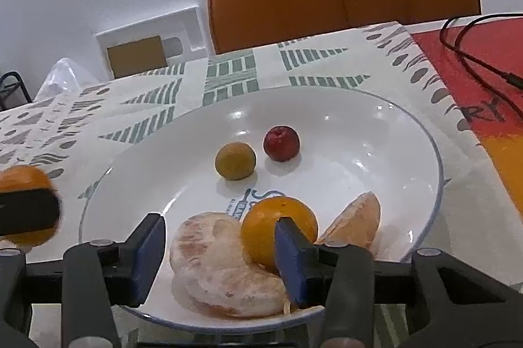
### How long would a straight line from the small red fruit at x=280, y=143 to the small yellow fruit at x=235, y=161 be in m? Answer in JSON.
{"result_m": 0.033}

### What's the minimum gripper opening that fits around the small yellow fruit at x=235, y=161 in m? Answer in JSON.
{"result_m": 0.028}

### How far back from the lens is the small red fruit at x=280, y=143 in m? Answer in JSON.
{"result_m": 0.293}

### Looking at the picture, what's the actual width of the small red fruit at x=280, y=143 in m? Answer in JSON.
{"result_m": 0.025}

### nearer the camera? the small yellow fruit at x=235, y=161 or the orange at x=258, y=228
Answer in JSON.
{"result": "orange"}

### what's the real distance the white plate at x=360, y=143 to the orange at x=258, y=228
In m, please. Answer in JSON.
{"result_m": 0.103}

